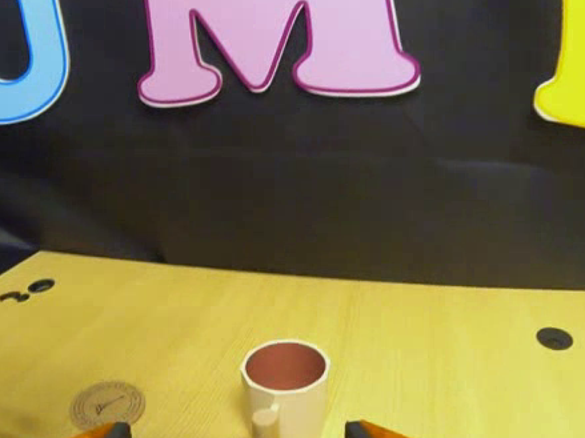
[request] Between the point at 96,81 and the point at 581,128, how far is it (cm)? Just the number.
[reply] 64.5
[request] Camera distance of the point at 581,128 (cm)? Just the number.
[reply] 44.3
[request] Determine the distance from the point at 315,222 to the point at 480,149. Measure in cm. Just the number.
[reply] 25.5
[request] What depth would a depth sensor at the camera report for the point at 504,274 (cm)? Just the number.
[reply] 58.4
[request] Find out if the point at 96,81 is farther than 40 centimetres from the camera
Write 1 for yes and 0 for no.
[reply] 1
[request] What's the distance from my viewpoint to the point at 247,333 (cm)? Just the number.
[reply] 53.9
